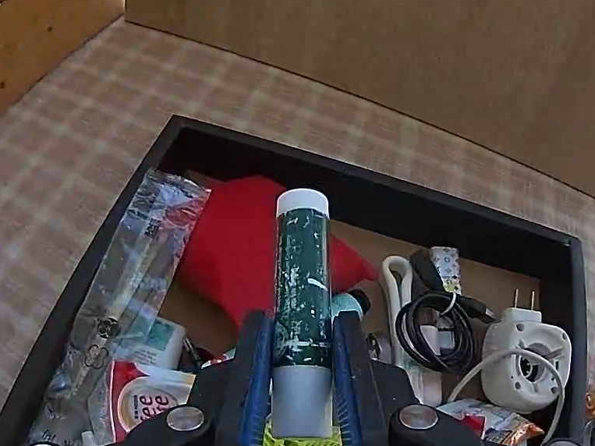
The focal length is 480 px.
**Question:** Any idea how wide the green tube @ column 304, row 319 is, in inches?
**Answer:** 0.6 inches

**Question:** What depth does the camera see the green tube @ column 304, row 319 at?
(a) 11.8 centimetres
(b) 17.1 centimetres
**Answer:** a

